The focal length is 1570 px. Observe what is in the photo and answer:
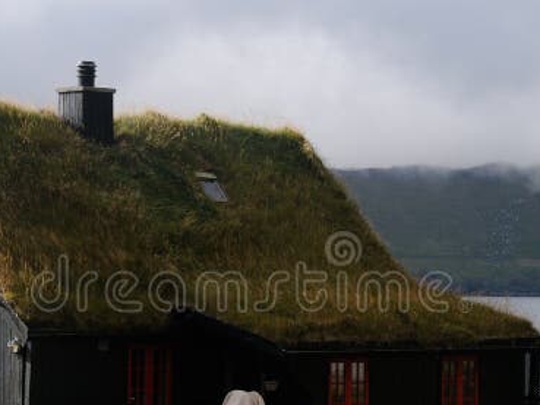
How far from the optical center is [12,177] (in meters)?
33.0

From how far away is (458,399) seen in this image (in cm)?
3502

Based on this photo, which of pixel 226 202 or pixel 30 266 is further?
pixel 226 202

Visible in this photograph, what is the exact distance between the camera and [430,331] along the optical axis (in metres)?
34.0

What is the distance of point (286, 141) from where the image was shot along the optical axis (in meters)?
40.6

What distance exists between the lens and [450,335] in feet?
112

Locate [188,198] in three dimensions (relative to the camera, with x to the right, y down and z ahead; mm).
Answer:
(-1870, -100, 35769)

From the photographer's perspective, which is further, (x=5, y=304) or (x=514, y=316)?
(x=514, y=316)

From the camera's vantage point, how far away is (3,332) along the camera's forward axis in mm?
30080

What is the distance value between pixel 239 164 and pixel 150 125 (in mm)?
2421

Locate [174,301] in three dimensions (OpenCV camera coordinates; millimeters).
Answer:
(-1941, 2029, 31890)

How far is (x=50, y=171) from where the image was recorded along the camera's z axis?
33.9 metres

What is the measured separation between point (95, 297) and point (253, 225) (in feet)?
20.4

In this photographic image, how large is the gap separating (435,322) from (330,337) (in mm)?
3501

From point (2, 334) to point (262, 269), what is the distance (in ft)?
21.8

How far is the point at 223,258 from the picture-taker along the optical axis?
34.2 m

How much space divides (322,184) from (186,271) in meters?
7.41

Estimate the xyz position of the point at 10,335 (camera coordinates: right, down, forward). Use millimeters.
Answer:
(-4962, 2549, 29877)

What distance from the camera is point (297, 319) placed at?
32091 mm

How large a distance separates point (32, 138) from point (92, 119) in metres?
2.17
